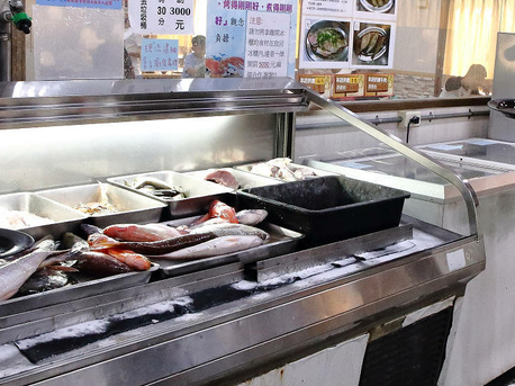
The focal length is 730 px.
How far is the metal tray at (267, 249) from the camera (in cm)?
190.1
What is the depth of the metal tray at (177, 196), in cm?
231.8
